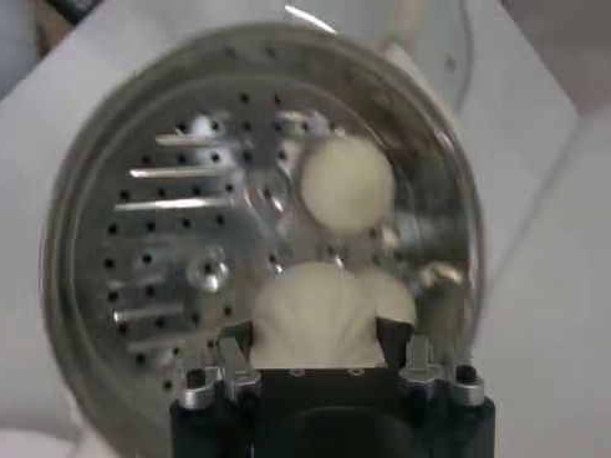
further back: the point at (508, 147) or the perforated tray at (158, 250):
point at (508, 147)
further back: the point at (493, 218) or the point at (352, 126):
point at (493, 218)
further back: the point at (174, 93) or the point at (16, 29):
point at (16, 29)
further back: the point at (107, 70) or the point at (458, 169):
point at (107, 70)
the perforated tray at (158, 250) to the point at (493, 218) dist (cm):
50.9
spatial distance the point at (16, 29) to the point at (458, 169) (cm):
92.7
